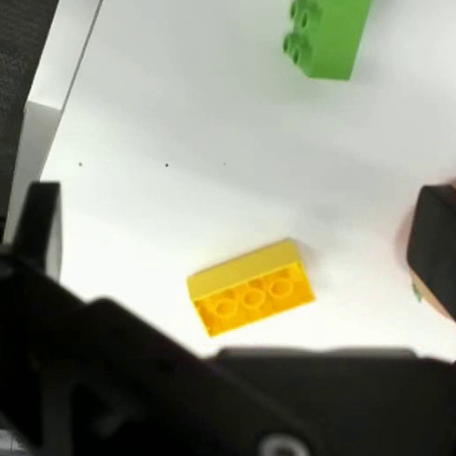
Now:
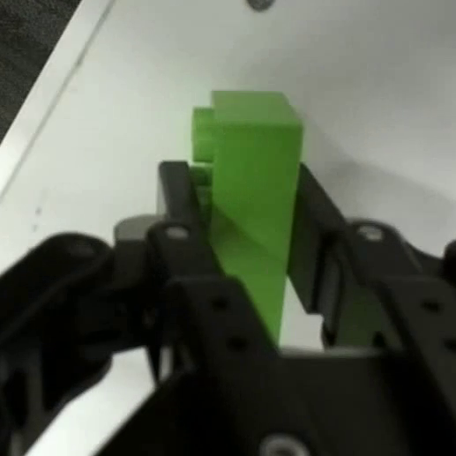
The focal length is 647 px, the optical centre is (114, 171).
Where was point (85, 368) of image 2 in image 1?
on the gripper
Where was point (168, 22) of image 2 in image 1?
out of view
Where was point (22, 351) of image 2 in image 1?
on the gripper
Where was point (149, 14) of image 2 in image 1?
out of view
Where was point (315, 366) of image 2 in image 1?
on the gripper
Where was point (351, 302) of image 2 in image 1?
on the gripper
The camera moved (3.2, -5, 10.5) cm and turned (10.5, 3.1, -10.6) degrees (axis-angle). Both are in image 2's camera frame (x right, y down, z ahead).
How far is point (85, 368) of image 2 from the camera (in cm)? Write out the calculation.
Same point in image 1: it moves with the camera, so can't triangulate
Depth ≈ 12.1 cm
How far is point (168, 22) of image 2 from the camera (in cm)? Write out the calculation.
Same point in image 1: out of view, so can't triangulate
Depth ≈ 18.0 cm
